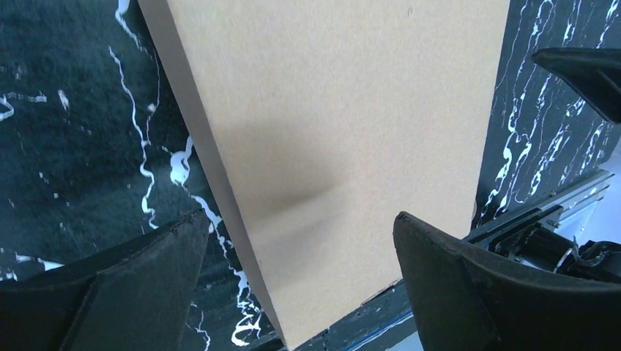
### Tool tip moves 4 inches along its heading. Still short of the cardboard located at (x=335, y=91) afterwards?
No

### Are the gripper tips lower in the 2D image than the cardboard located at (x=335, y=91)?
Yes

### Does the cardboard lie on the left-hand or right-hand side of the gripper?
Right

